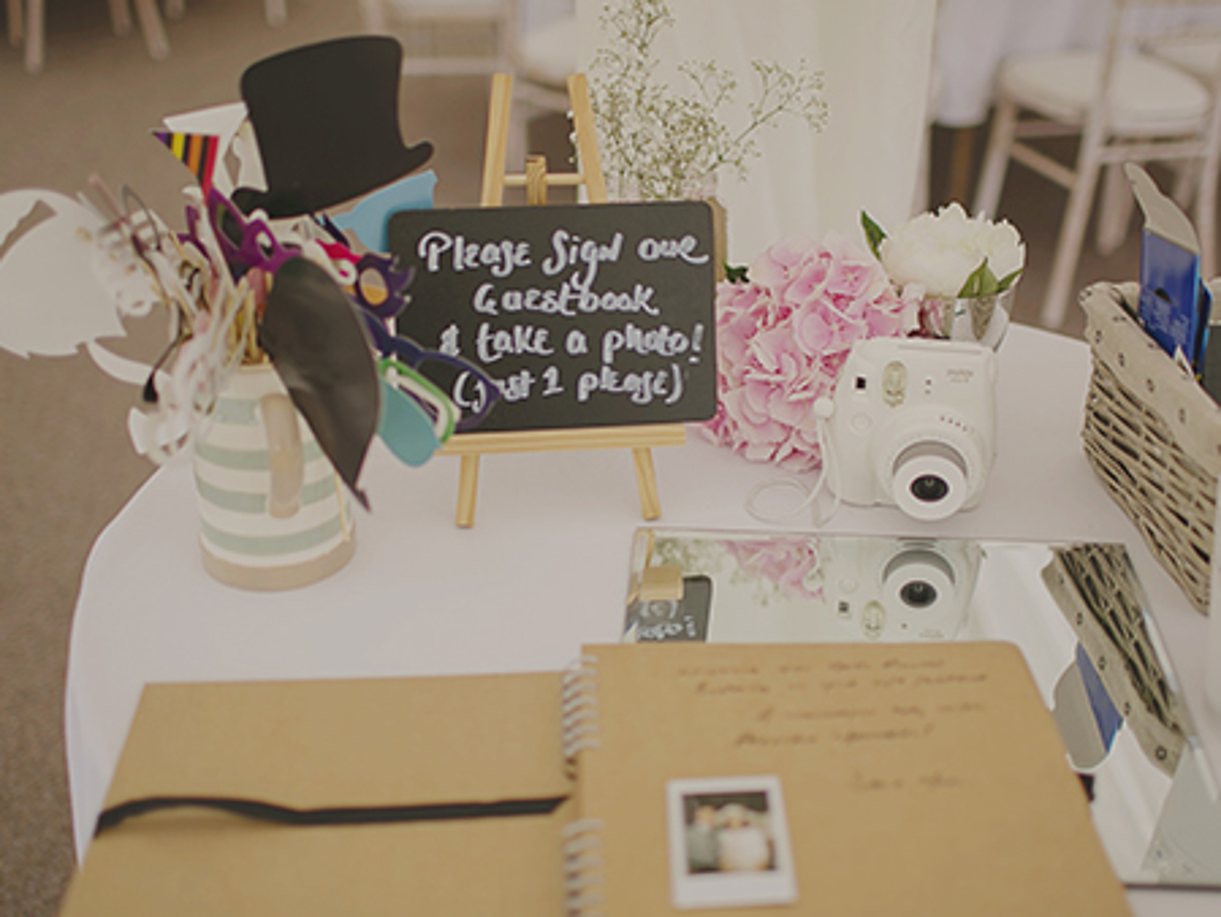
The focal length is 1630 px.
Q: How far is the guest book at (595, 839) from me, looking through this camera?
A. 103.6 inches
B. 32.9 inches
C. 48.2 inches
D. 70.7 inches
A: B
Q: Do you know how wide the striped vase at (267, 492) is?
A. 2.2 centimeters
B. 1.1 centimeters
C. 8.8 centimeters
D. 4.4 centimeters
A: C
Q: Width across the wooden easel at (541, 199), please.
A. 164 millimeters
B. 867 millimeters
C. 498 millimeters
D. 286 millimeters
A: A
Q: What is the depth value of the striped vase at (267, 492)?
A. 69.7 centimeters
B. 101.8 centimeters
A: B
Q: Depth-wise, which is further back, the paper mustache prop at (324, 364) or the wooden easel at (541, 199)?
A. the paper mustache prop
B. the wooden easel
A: B
